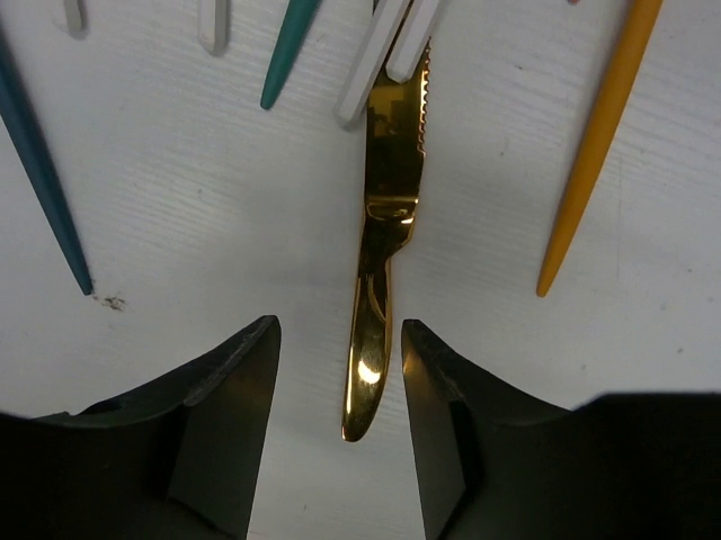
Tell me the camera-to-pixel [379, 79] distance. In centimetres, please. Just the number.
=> 13.1
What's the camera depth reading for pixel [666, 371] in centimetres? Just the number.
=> 18.7
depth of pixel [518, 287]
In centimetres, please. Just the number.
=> 16.8
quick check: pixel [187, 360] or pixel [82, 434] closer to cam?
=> pixel [82, 434]
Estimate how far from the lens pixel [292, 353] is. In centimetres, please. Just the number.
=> 18.3
